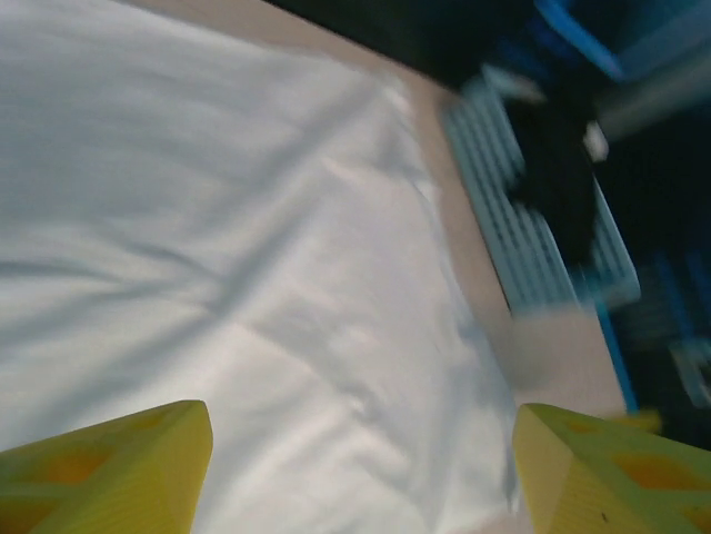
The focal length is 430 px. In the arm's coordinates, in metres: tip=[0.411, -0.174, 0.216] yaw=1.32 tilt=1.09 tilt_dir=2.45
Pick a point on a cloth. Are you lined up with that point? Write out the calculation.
Cloth: pixel (220, 233)
Going straight down, the gripper lands at: (131, 454)
Error right in the image ≈ 0.026 m
Error up in the image ≈ 0.148 m
Image right, in the arm's axes = (cos(yaw), sin(yaw)) = (cos(1.32), sin(1.32)) = (0.248, 0.969)
Image up, in the arm's axes = (-sin(yaw), cos(yaw)) = (-0.969, 0.248)
Move = error right * image right + error up * image up = 0.026 * (0.248, 0.969) + 0.148 * (-0.969, 0.248) = (-0.137, 0.062) m
Goal = tip + move = (0.411, -0.174) + (-0.137, 0.062) = (0.274, -0.112) m
Length of the move = sqrt((-0.137)^2 + 0.062^2) = 0.150 m
Lined up (within 0.02 m)? 0.150 >= 0.02, so no
